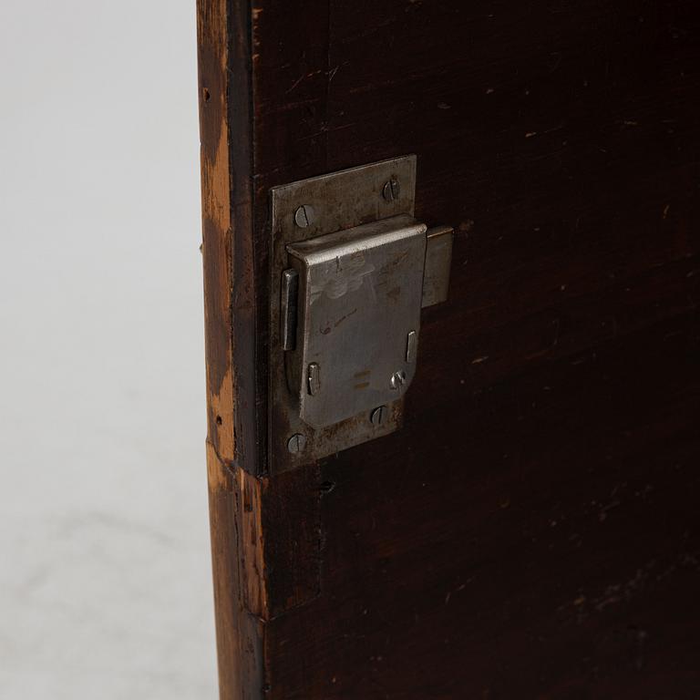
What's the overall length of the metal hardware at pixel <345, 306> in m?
about 0.072 m
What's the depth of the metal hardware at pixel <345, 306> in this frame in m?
about 0.514 m
